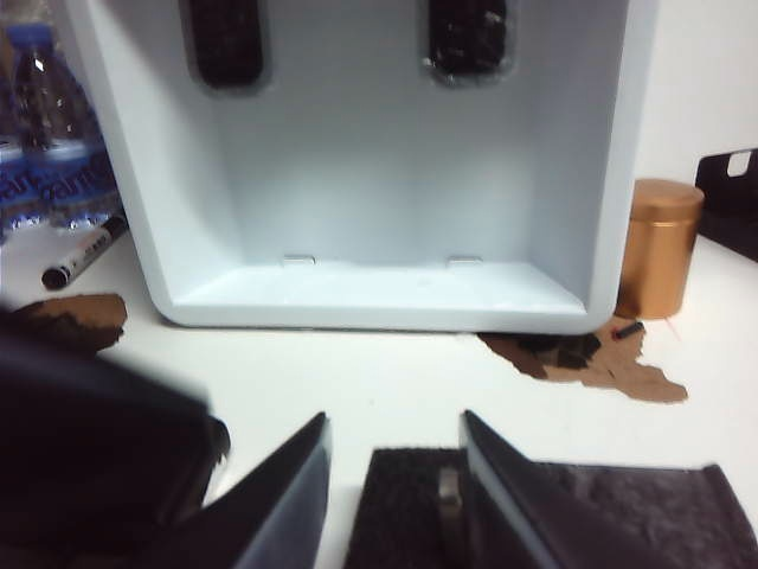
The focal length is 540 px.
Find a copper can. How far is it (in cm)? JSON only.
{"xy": [660, 243], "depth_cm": 26.9}
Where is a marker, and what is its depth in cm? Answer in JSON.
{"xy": [82, 254], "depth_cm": 41.3}
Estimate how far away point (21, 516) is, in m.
0.087
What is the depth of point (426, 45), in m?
0.216
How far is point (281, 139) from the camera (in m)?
0.285
